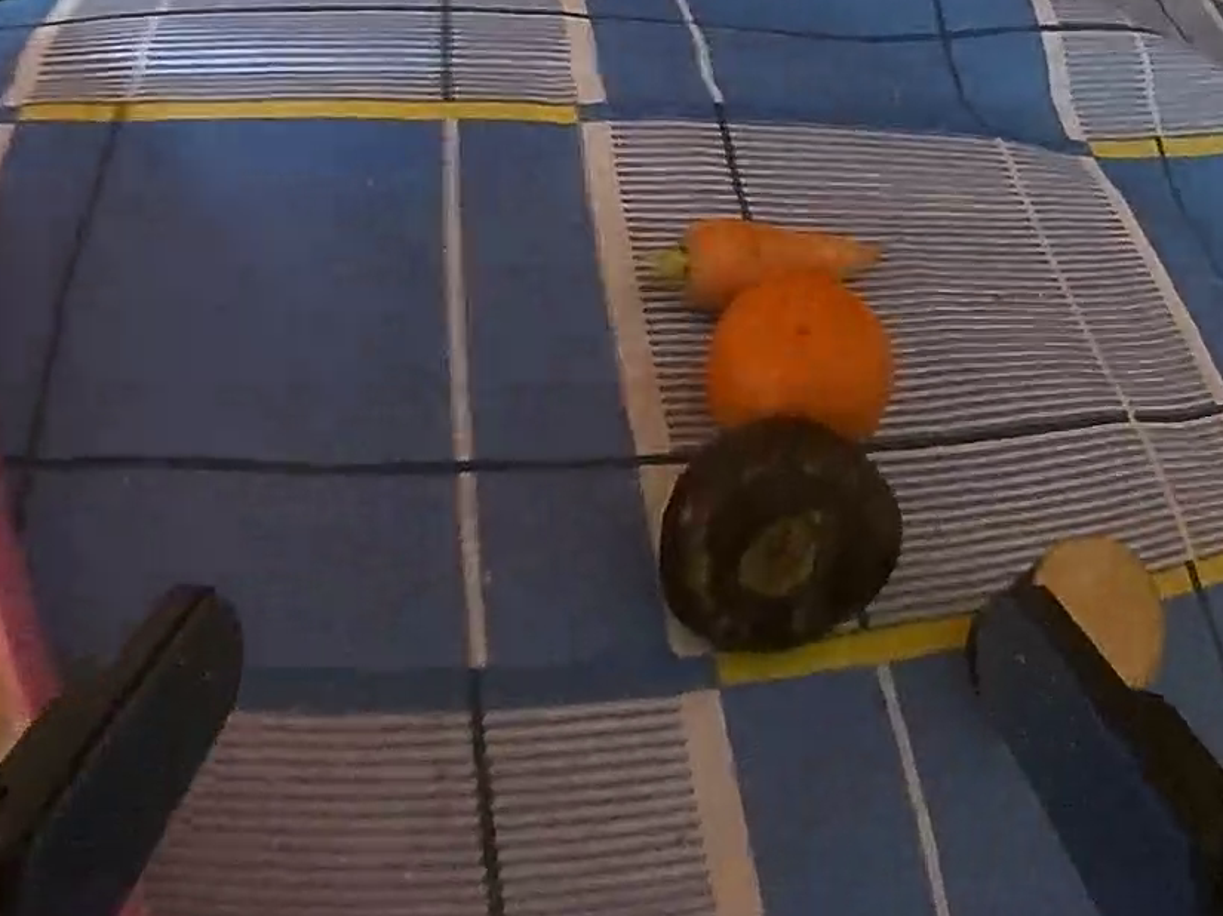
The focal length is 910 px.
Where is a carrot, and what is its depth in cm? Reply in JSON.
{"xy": [721, 251], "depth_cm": 20.8}
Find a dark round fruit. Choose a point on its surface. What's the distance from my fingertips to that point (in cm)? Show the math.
Where the fingertips would meet: pixel (607, 561), depth: about 13.1 cm
Dark round fruit: pixel (779, 532), depth: about 15.4 cm
Forward = object depth - fingertip depth = 15.4 - 13.1 = 2.3 cm
Right of the fingertips: about 3.0 cm
Down from the fingertips: about 0.2 cm
Total distance = sqrt(forward^2 + right^2 + down^2) = sqrt(2.3^2 + 3.0^2 + 0.2^2) = 3.8 cm
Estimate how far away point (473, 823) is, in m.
0.140
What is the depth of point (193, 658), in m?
0.091
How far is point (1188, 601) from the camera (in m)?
0.184
